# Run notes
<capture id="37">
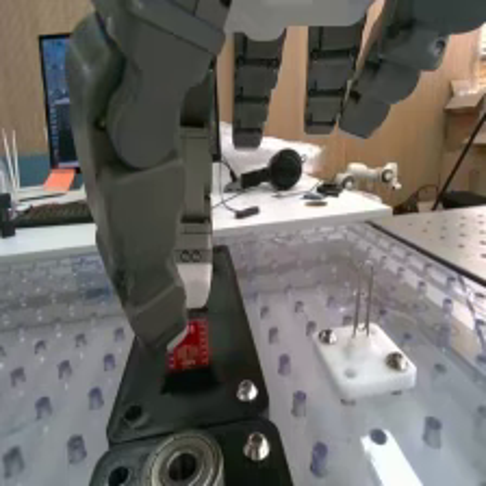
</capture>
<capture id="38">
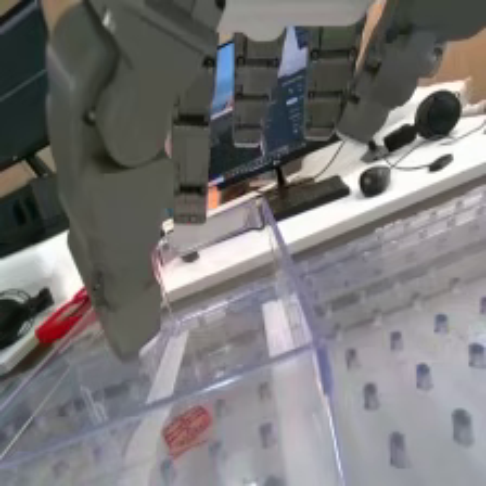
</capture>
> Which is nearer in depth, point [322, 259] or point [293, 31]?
point [322, 259]
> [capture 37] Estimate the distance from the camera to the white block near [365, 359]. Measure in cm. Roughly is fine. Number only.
15
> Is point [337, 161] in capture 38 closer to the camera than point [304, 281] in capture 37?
Nope
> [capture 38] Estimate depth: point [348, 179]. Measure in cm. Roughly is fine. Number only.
83
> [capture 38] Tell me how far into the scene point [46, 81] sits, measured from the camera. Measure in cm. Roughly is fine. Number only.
95
